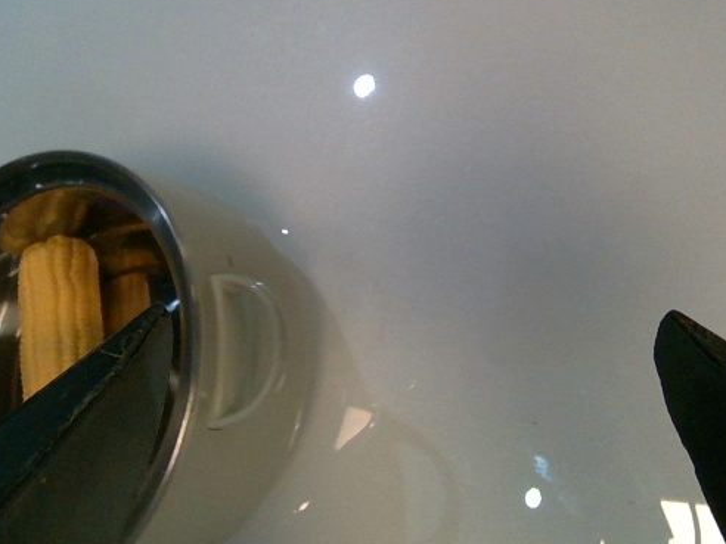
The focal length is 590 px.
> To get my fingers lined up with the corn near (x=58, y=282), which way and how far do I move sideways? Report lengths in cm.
Left: 19.4cm
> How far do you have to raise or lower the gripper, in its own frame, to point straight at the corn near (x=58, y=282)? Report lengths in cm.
Down: 15.1cm
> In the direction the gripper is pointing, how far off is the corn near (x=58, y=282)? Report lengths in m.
~0.203m
